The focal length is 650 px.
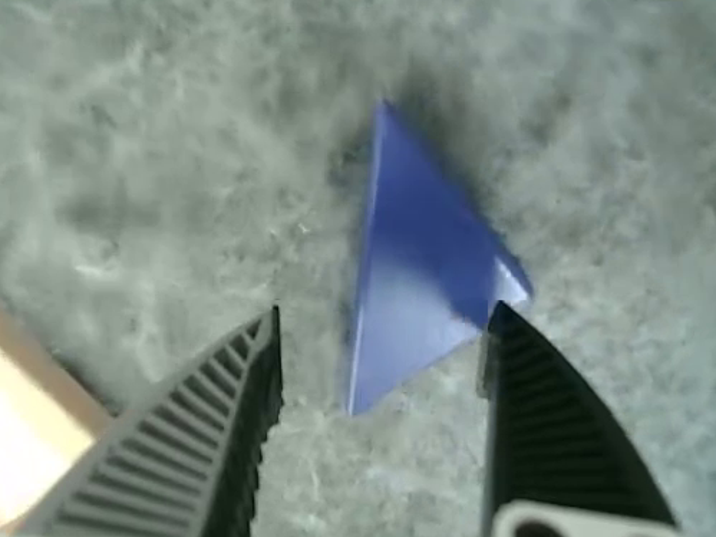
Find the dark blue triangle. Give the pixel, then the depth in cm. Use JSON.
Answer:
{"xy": [415, 254], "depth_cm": 12.2}

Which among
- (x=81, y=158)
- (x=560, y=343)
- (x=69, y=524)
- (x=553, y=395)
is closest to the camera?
(x=69, y=524)

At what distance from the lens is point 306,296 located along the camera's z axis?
0.14 meters

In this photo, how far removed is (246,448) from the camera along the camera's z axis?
99 millimetres

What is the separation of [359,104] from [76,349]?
8.0 centimetres

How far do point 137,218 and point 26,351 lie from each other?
0.04 meters

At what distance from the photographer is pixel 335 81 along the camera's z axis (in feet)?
0.38

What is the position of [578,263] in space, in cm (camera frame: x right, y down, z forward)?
(4.5, -0.1, 13.3)

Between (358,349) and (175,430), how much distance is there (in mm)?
46

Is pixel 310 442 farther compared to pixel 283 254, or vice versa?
pixel 310 442

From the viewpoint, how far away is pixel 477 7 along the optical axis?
0.11 meters

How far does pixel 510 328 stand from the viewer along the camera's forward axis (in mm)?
116

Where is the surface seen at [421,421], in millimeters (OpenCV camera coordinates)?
(15, 35, 150)

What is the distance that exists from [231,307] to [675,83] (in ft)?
0.31

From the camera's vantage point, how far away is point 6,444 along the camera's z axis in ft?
0.48

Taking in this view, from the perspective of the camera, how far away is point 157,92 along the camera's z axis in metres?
0.12

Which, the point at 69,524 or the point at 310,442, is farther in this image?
the point at 310,442

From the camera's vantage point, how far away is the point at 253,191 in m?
0.12
